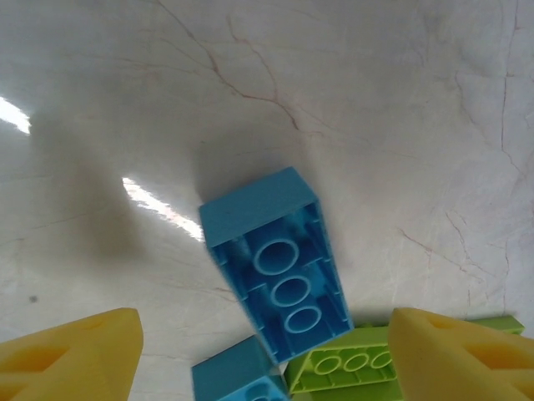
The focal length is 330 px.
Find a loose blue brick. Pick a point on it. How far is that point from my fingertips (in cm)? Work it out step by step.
Where the fingertips would meet: at (265, 325), depth ≈ 9.3 cm
Loose blue brick: at (279, 276), depth ≈ 9.8 cm
Forward = object depth − fingertip depth = 9.8 − 9.3 = 0.5 cm
Right of the fingertips ≈ 0.4 cm
Down from the fingertips ≈ -1.3 cm
Total distance = √(forward² + right² + down²) = √(0.5² + 0.4² + (-1.3)²) = 1.4 cm
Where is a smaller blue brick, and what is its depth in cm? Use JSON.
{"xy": [238, 376], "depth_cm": 13.1}
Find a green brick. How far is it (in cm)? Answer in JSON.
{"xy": [346, 368], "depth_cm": 15.7}
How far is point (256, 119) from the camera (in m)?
0.093
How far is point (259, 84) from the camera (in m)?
0.088
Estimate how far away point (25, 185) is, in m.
0.085
